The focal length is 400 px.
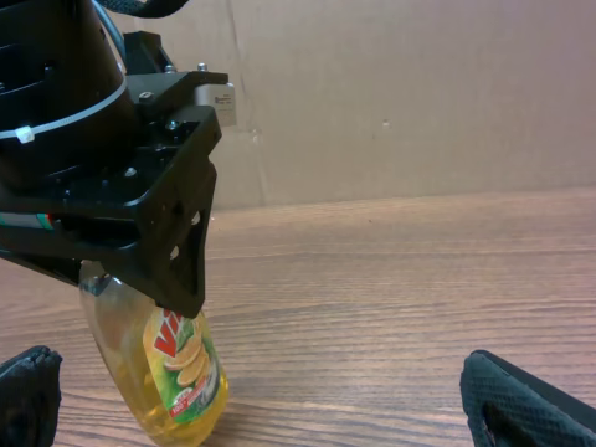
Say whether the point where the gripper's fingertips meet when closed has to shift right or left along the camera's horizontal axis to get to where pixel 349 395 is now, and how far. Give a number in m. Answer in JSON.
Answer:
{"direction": "right", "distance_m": 0.046}

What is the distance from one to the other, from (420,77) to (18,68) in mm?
518

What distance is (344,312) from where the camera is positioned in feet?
1.31

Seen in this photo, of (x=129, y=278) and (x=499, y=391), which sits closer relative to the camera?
(x=499, y=391)

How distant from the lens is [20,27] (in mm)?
106

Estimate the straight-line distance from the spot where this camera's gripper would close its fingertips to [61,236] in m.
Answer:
0.10

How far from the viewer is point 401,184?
2.018 feet

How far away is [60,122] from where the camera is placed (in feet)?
0.40

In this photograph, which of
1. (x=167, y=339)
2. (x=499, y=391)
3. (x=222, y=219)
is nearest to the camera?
(x=499, y=391)

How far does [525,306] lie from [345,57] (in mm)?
368

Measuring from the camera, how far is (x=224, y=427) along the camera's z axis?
0.970ft

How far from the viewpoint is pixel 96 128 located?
13.1cm

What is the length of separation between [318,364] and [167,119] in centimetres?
25.1

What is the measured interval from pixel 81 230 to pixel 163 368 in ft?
0.32

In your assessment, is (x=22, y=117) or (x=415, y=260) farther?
(x=415, y=260)

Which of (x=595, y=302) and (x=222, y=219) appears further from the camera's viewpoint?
(x=222, y=219)

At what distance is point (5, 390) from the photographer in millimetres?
72

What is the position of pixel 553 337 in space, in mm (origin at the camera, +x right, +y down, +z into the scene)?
(208, 93, 343)

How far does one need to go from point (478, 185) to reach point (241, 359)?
0.43 m

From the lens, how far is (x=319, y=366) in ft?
1.12

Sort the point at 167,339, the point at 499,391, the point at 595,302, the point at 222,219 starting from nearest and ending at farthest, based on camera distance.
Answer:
the point at 499,391
the point at 167,339
the point at 595,302
the point at 222,219

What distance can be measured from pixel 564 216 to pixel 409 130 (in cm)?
21.9

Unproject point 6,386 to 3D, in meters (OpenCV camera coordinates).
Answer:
(-0.055, 0.031, 0.072)

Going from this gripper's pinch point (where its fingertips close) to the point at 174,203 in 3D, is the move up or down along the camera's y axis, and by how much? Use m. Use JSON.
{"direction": "up", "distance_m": 0.042}

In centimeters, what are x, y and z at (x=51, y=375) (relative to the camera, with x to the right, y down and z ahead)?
(-5.7, 3.5, 8.8)

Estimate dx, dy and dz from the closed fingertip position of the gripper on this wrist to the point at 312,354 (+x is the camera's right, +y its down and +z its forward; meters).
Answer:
(0.019, 0.080, 0.258)

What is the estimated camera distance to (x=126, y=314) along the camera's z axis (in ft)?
0.61
